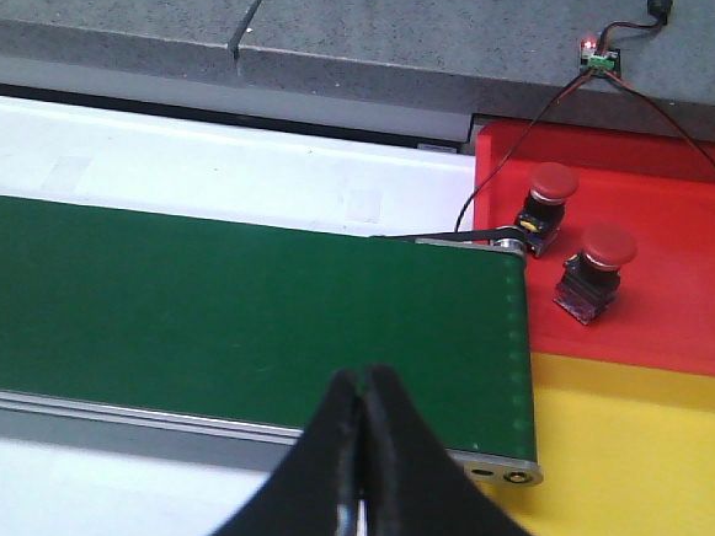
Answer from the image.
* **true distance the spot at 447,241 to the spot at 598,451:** 173 mm
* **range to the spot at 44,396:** 352 mm
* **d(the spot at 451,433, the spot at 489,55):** 350 mm
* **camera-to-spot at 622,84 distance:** 510 mm
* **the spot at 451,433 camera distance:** 345 mm
